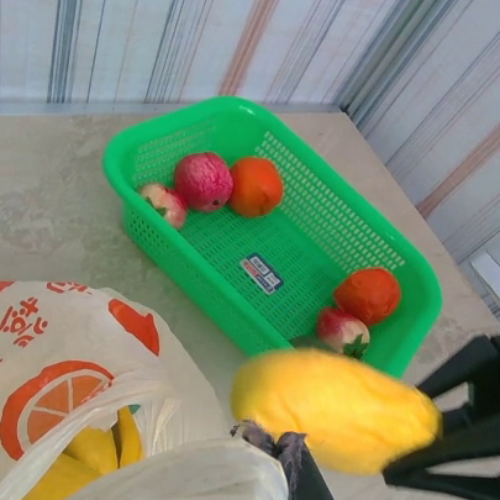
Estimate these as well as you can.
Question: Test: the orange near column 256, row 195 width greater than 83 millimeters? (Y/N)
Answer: N

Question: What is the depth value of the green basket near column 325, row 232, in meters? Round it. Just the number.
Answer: 0.64

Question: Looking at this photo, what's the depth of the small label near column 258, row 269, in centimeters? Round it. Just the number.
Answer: 60

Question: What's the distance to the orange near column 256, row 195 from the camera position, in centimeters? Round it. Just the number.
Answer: 59

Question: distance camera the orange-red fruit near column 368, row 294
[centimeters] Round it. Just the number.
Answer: 57

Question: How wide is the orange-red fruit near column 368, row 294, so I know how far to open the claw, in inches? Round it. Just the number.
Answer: 3

